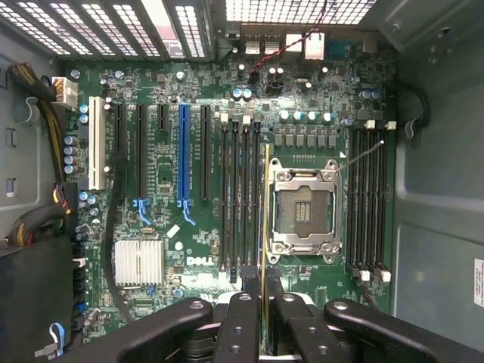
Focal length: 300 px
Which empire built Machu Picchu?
The Inca Empire built Machu Picchu.
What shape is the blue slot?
Long, thin rectangle
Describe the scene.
An open computer case is seen from above, with a green motherboard inside. The board has a metal-framed processor socket, black memory slots on both sides of it, and several expansion slots. A black gripper reaches in from the bottom edge, and cables run along the left side.
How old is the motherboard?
I can't tell the motherboard's age from the photo.
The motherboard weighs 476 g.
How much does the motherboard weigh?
The motherboard weighs 476 g.
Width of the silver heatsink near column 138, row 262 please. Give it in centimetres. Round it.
5 centimeters
